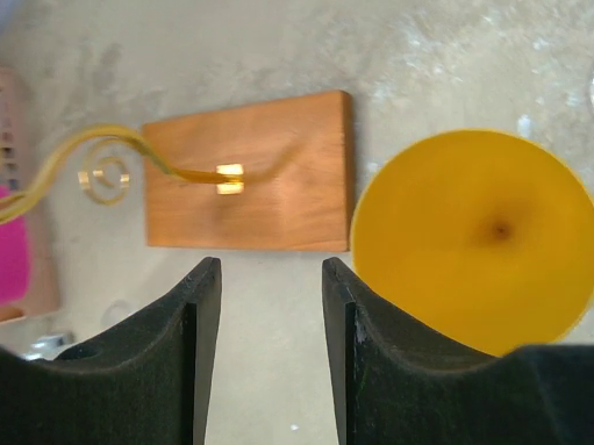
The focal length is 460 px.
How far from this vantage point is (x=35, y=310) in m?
0.53

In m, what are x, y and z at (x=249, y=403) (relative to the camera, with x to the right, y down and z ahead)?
(-0.044, 0.166, 0.417)

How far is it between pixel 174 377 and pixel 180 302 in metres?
0.03

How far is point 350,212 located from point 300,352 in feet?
0.43

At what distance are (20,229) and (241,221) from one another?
16.5cm

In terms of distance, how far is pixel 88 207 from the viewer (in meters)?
0.51

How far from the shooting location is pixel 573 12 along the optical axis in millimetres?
281

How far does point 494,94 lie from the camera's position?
30.4cm

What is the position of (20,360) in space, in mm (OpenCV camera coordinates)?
(-24, 12, 38)

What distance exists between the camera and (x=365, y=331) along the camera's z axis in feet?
0.29

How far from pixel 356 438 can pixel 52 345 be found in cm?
53.5

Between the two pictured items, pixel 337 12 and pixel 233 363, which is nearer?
pixel 337 12

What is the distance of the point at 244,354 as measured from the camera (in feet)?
1.37

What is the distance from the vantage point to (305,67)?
14.59 inches

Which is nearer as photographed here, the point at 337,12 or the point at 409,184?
the point at 409,184

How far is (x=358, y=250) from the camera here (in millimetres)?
181

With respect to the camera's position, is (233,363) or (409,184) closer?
(409,184)
